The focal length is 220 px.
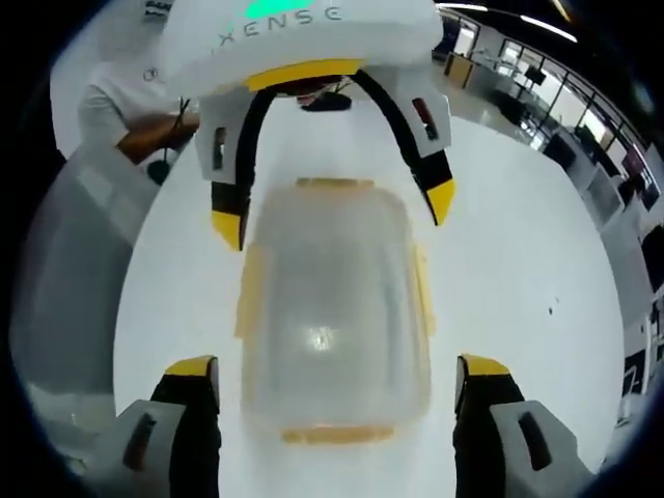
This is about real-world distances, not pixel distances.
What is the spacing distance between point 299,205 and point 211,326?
16.0cm

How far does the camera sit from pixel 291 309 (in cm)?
18.3

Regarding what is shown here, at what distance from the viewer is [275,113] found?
0.35m

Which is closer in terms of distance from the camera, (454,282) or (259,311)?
(259,311)

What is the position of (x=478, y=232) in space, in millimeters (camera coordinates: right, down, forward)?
(188, -28, 244)

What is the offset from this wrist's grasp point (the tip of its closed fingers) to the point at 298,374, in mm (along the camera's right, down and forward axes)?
(-42, 43, 30)

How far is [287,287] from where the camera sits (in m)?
0.19

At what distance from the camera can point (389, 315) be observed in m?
0.19

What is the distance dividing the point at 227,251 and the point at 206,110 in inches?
6.43

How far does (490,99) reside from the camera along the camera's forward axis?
2780 millimetres

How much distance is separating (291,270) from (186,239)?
14.1 centimetres

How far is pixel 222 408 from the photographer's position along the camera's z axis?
14.0cm

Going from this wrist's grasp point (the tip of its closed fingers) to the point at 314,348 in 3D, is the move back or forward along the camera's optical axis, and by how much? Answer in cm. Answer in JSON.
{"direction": "forward", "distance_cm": 4.1}

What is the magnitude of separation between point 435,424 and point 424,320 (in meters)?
0.11

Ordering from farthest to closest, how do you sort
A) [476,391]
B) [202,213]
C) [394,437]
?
[202,213]
[394,437]
[476,391]

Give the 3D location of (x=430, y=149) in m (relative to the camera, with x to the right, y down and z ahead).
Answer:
(0.049, -0.054, 0.097)

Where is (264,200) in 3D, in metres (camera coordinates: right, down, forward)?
(-0.086, -0.064, 0.245)

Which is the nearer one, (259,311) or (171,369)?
(171,369)

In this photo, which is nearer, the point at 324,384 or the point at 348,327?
the point at 324,384

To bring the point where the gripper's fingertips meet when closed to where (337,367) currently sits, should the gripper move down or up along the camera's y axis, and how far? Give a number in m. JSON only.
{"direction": "down", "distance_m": 0.038}

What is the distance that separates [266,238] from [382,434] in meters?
0.22

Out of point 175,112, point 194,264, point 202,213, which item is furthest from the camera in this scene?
point 175,112

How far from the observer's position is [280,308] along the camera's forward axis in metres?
0.18

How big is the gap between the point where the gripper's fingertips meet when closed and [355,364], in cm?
5.1

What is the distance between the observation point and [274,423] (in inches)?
5.41

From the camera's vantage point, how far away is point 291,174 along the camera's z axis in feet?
0.88

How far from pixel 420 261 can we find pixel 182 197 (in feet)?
1.05
